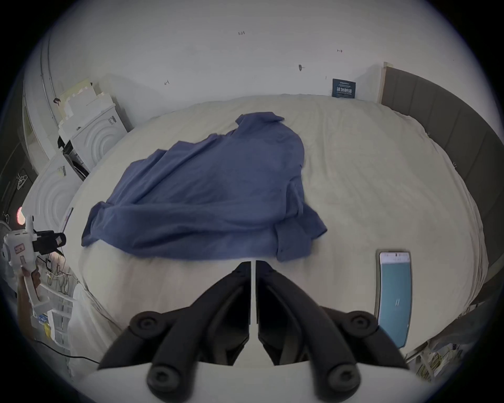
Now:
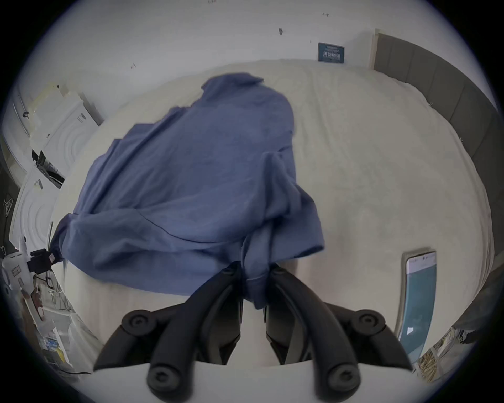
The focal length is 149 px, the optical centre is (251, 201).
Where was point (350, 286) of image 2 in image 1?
[335, 265]
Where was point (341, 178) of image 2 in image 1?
[333, 198]
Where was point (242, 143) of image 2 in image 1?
[268, 171]
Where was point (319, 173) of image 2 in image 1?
[318, 194]
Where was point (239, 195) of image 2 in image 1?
[266, 204]
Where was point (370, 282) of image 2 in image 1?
[350, 264]
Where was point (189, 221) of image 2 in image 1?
[232, 217]
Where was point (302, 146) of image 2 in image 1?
[308, 176]
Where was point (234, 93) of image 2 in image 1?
[262, 130]
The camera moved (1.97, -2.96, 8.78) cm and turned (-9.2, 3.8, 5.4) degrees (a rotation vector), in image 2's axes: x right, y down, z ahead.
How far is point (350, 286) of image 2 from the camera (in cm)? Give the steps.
Match in image 1: (335, 265)
Lens distortion: too large to triangulate
Depth: about 10.0 cm
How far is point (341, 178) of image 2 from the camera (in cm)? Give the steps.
Match in image 1: (333, 198)
Lens distortion: too large to triangulate
Depth: about 14.7 cm
